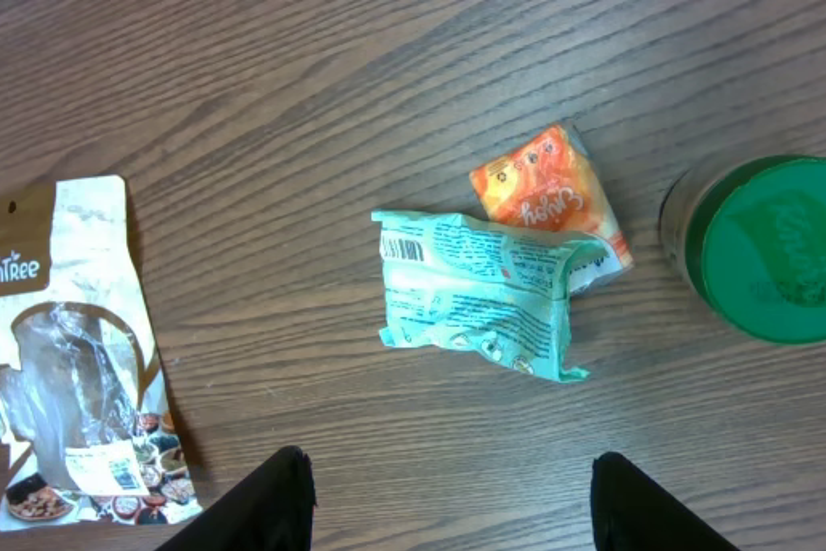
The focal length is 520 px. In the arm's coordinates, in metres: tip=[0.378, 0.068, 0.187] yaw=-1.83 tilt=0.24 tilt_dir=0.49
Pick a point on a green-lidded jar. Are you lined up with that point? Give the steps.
Green-lidded jar: pixel (786, 245)
Going straight down, the gripper lands at: (519, 280)
Offset right in the picture ≈ 0.093 m
Offset up in the picture ≈ 0.027 m
Picture right, in the arm's axes = (cos(yaw), sin(yaw)) = (cos(-1.83), sin(-1.83)) = (-0.256, -0.967)
Picture up, in the arm's axes = (-sin(yaw), cos(yaw)) = (0.967, -0.256)
Move = offset right × picture right + offset up × picture up = 0.093 × (-0.256, -0.967) + 0.027 × (0.967, -0.256) = (0.002, -0.097) m
Target = tip + move = (0.378, 0.068) + (0.002, -0.097) = (0.380, -0.029) m
Distance to move = √(0.002² + (-0.097)²) = 0.097 m
Lined up (within 0.02 m)? 0.097 ≥ 0.02, so no
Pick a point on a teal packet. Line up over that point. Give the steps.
Teal packet: pixel (477, 292)
Going straight down, the gripper lands at: (519, 280)
Offset right in the picture ≈ -0.020 m
Offset up in the picture ≈ -0.009 m
Picture right, in the arm's axes = (cos(yaw), sin(yaw)) = (cos(-1.83), sin(-1.83)) = (-0.256, -0.967)
Picture up, in the arm's axes = (-sin(yaw), cos(yaw)) = (0.967, -0.256)
Move = offset right × picture right + offset up × picture up = -0.020 × (-0.256, -0.967) + (-0.009) × (0.967, -0.256) = (-0.004, 0.022) m
Target = tip + move = (0.378, 0.068) + (-0.004, 0.022) = (0.374, 0.090) m
Distance to move = √((-0.004)² + 0.022²) = 0.022 m
Lined up already (within 0.02 m)? 0.022 ≥ 0.02, so no
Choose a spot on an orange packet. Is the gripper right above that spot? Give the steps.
Orange packet: pixel (541, 191)
Going straight down, the gripper lands at: (519, 280)
Offset right in the picture ≈ 0.007 m
Offset up in the picture ≈ 0.039 m
Picture right, in the arm's axes = (cos(yaw), sin(yaw)) = (cos(-1.83), sin(-1.83)) = (-0.256, -0.967)
Picture up, in the arm's axes = (-sin(yaw), cos(yaw)) = (0.967, -0.256)
Move = offset right × picture right + offset up × picture up = 0.007 × (-0.256, -0.967) + 0.039 × (0.967, -0.256) = (0.036, -0.017) m
Target = tip + move = (0.378, 0.068) + (0.036, -0.017) = (0.414, 0.051) m
Distance to move = √(0.036² + (-0.017)²) = 0.040 m
Lined up (within 0.02 m)? 0.040 ≥ 0.02, so no
